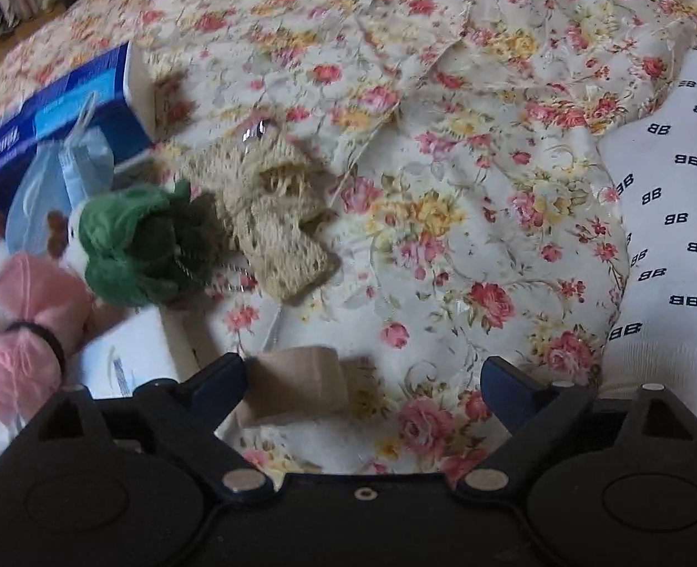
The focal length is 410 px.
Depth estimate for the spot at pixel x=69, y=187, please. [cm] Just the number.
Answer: 19.6
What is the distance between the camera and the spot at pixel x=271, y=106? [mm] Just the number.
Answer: 275
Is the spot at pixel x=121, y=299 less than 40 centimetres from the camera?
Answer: Yes.
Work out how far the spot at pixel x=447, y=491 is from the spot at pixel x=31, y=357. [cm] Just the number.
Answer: 18.9
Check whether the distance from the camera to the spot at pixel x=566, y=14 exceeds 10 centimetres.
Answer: Yes.
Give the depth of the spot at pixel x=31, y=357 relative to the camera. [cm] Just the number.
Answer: 15.0
